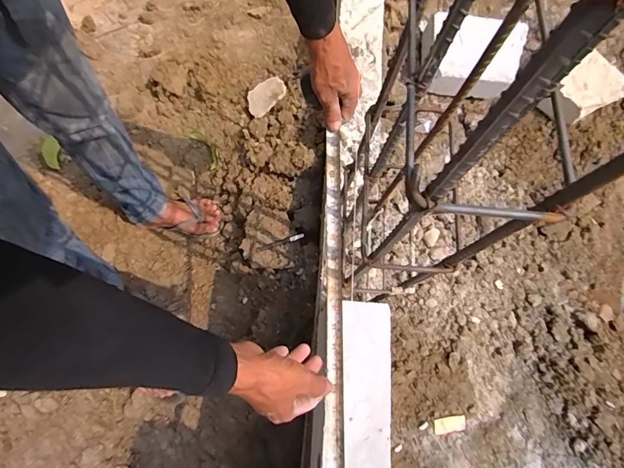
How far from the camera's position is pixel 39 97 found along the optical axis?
0.597 meters

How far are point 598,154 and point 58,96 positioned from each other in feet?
4.458

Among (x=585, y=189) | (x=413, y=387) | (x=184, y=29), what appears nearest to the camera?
(x=585, y=189)

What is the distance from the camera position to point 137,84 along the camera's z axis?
120.2cm

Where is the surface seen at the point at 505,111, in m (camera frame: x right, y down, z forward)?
(0.076, -0.048, 0.152)

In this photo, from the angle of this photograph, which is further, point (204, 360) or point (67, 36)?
point (67, 36)

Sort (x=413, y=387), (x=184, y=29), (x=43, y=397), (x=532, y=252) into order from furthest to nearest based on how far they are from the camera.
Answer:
(x=184, y=29), (x=532, y=252), (x=43, y=397), (x=413, y=387)

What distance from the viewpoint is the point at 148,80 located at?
1200 millimetres

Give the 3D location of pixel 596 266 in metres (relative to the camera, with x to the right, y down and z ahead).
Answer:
(0.818, 0.094, 1.110)

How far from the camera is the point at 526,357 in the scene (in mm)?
872

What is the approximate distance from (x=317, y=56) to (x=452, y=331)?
0.614m

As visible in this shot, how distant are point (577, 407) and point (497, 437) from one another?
0.637ft

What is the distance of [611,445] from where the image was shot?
761 mm

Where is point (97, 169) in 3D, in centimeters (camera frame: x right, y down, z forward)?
(-44.9, -13.5, 81.0)

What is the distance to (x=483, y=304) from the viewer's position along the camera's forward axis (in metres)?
0.871

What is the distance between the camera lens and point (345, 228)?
54.3 centimetres

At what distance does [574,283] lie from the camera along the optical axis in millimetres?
1084

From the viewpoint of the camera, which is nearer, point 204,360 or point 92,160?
point 204,360

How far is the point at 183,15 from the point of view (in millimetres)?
1279

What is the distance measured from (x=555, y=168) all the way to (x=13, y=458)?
1556mm

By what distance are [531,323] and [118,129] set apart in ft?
3.325

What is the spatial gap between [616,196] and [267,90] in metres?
1.116

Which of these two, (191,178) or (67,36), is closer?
(67,36)
